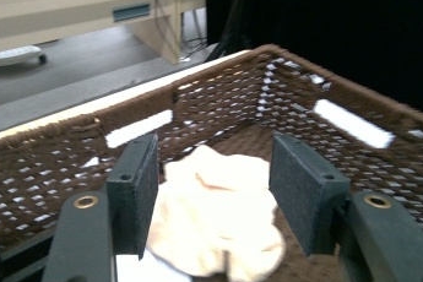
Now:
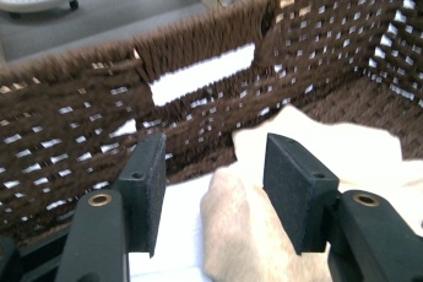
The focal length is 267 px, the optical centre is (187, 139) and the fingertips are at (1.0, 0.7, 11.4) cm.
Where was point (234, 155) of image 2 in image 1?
[164, 178]
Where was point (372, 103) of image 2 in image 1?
[259, 140]
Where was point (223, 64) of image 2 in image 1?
[150, 122]
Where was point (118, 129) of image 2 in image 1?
[86, 163]
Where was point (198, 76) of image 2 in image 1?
[135, 129]
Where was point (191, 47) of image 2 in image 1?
[129, 114]
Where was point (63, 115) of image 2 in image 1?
[54, 155]
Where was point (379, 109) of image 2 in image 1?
[262, 144]
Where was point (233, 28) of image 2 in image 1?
[153, 103]
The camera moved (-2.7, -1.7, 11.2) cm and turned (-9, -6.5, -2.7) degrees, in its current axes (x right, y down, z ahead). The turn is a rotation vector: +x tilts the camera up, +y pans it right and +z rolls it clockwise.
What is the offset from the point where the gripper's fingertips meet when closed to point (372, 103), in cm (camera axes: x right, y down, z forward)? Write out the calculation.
In image 1: (259, 140)
Lens distortion: small
Without the rotation = (259, 140) rotated by (9, 6.5, 2.7) degrees = (295, 101)
Disparity in x = 295 - 372 = -77 px
Pixels from centre = 295 - 187 = 108 px
Depth = (focal length · move right - pixels from centre · move ahead) / disparity = (267 · (-2.7) - 108 · 11.2) / (-77) = (-720.9 - 1209.6) / (-77) = -1930.5 / (-77) = 25.1 cm
Right of the camera ≈ 17.5 cm
Down from the camera ≈ -3.5 cm
Offset = (right, down, depth) - fingertips = (17.5, -3.5, 25.1) - (1.0, 0.7, 11.4) = (16.5, -4.2, 13.7) cm
If I closed now, would that point be between the fingertips? no
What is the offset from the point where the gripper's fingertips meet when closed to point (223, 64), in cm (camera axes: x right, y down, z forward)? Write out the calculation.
In image 1: (150, 122)
Lens distortion: small
Without the rotation = (150, 122) rotated by (9, 6.5, 2.7) degrees = (182, 78)
Disparity in x = 182 - 223 = -41 px
Pixels from centre = 182 - 187 = -5 px
Depth = (focal length · move right - pixels from centre · move ahead) / disparity = (267 · (-2.7) - (-5) · 11.2) / (-41) = (-720.9 - (-56)) / (-41) = -664.9 / (-41) = 16.2 cm
Right of the camera = (x - centre x) · depth / focal length = (223 - 187) · 16.2 / 267 = 2.2 cm
Down from the camera = (y - centre y) · depth / focal length = (64 - 139) · 16.2 / 267 = -4.6 cm
Offset = (right, down, depth) - fingertips = (2.2, -4.6, 16.2) - (1.0, 0.7, 11.4) = (1.2, -5.3, 4.8) cm
If I closed now, would that point be between the fingertips? no
